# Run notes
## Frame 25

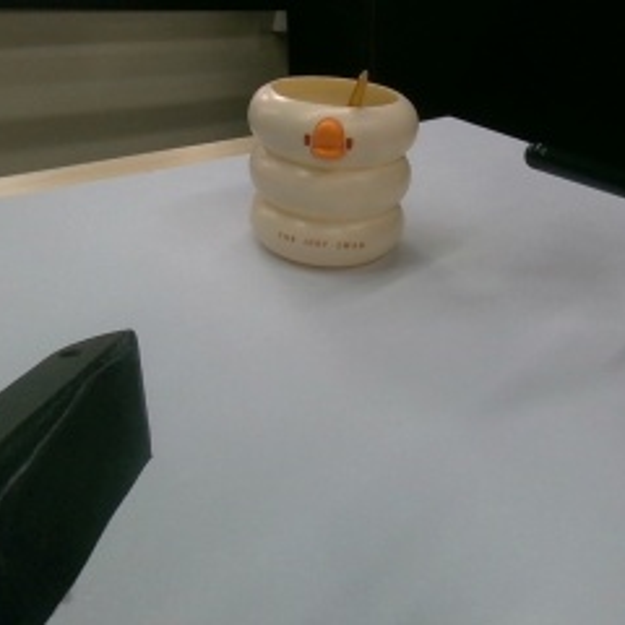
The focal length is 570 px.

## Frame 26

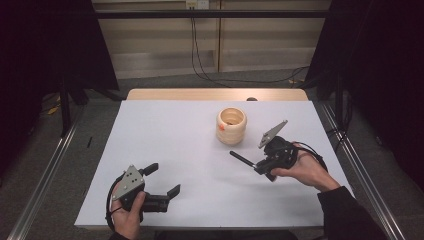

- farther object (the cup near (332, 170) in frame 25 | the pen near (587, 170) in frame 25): the cup
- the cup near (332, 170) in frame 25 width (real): 10 centimeters
